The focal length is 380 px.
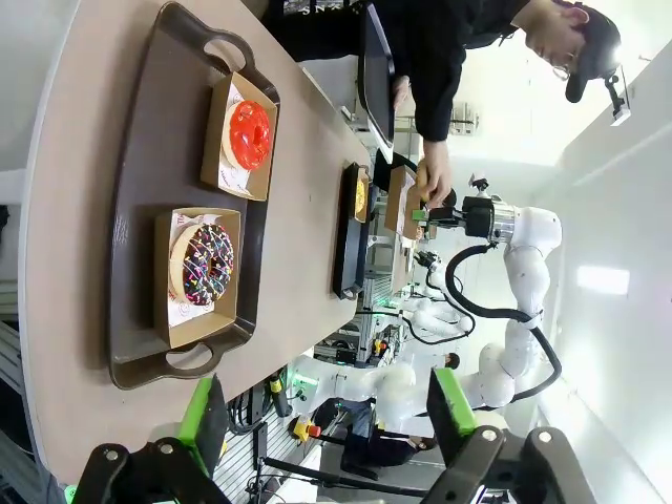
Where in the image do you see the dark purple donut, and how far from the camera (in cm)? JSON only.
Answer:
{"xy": [205, 264], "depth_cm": 39.9}

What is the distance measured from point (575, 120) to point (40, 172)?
5112 millimetres

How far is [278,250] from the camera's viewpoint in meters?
0.68

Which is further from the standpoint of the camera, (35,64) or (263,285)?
(35,64)

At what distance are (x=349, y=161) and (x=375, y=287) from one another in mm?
1967

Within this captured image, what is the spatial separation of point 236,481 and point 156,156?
887 mm

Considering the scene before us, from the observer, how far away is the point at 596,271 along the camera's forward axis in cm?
277.6

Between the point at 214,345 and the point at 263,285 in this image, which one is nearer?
the point at 214,345

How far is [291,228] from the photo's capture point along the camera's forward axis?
0.72 metres

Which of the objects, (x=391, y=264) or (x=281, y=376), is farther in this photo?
(x=391, y=264)

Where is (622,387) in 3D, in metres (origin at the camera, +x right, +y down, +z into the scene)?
(1.983, 0.908, 1.979)

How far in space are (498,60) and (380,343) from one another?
4227 mm

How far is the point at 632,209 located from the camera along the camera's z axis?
2170 mm

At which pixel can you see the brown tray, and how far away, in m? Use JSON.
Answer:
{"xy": [138, 210], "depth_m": 0.341}

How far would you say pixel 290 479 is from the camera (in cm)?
115.6

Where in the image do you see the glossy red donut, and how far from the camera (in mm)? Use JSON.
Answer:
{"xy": [250, 135], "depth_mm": 462}

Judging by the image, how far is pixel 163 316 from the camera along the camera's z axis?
361 mm

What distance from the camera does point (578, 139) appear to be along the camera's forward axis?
133.07 inches

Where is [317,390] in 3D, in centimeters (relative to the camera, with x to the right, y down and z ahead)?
(-5.7, 43.4, 118.4)

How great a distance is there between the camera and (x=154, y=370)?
0.36 m
